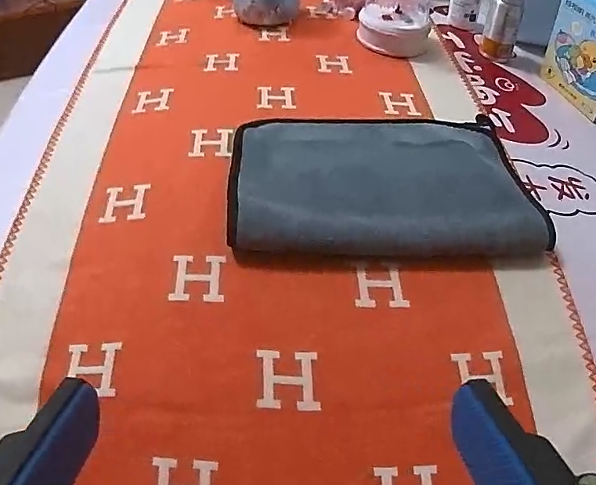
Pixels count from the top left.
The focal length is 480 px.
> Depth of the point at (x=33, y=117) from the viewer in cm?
~54.2 cm.
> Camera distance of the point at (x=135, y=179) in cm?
~46.7 cm.
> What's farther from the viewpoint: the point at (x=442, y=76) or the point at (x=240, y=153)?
The point at (x=442, y=76).
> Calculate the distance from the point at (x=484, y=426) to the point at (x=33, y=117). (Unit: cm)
~62.2 cm.
